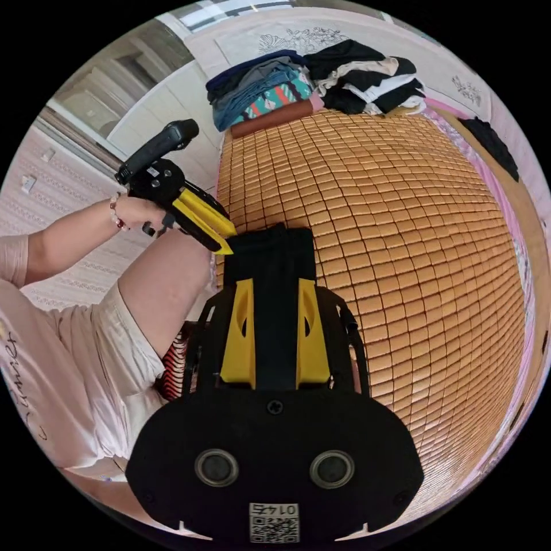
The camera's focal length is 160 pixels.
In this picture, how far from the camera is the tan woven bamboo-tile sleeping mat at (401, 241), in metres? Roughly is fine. 0.22
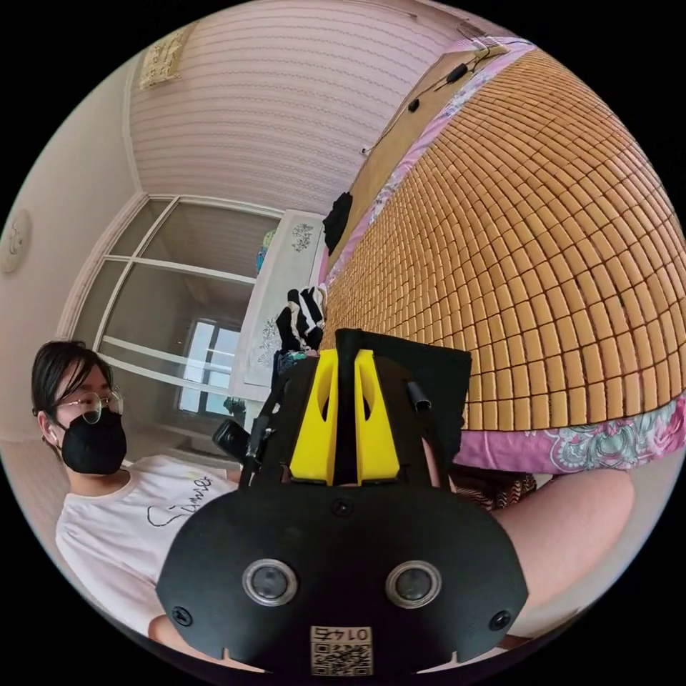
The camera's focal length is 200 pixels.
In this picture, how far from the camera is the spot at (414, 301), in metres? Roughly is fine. 0.42
